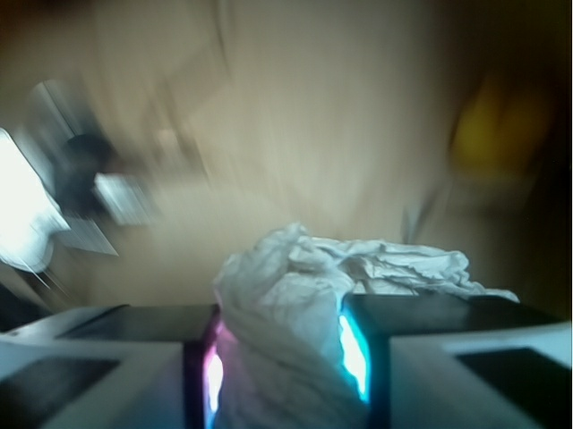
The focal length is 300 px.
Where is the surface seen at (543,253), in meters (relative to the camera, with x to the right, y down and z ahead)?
(0.111, 0.014, 0.110)

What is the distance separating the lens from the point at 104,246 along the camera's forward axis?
102mm

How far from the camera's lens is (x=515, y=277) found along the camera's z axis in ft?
0.364

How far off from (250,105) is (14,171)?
0.265 ft

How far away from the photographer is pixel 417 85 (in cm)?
11.5

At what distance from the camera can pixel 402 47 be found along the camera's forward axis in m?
0.113

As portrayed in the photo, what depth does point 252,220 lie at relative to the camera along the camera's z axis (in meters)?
0.108

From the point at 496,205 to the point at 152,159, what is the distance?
0.433 ft

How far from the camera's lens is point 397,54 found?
11.4cm

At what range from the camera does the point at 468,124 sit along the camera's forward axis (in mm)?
108

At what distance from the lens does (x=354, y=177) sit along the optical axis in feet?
0.369

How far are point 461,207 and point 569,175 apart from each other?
0.048 metres

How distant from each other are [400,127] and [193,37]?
8.6cm

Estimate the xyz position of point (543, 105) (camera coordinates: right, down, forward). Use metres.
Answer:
(0.100, -0.042, 0.098)

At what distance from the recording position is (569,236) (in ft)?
0.349

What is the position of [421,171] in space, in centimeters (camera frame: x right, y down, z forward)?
(5.8, -1.9, 11.4)

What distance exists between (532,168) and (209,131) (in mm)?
125

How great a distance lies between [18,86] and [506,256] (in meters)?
0.200
